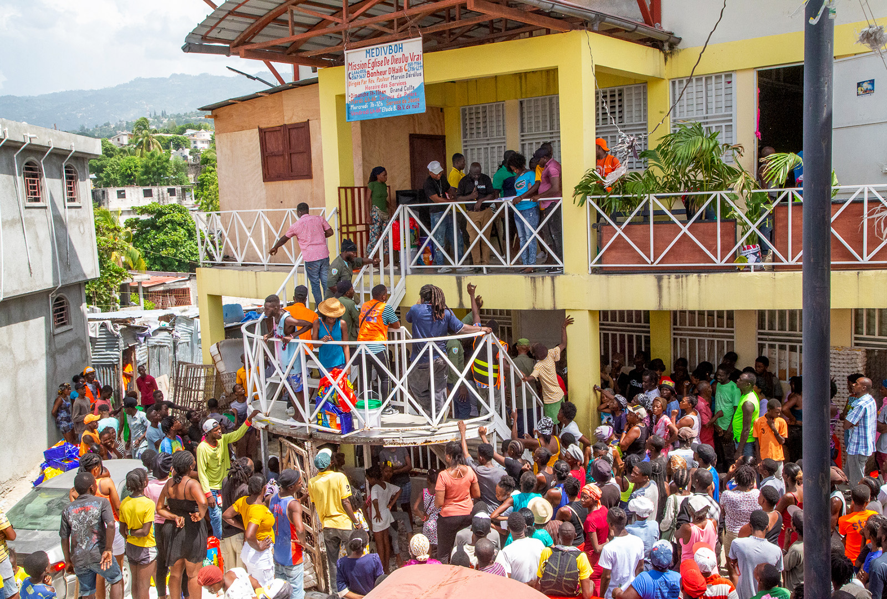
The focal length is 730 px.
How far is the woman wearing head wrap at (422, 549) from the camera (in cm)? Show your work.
Edges: (404, 562), (442, 562)
Real size ≈ 28.8 cm
Size in the image = 442 - 404 = 38 px
Depth = focal length * real size / size in the image = 730 * 28.8 / 38 = 553.3 cm
